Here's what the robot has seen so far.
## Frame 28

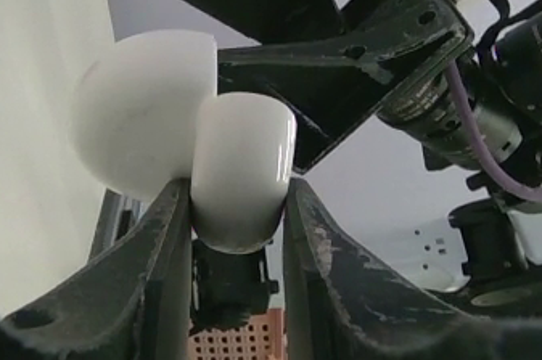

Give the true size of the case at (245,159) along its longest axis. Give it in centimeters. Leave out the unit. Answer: 3.5
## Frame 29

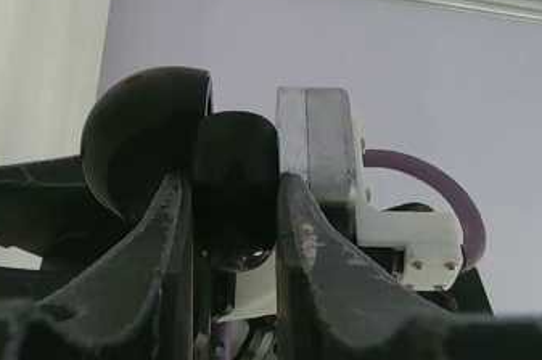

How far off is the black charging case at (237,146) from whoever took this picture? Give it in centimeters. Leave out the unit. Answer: 13.1
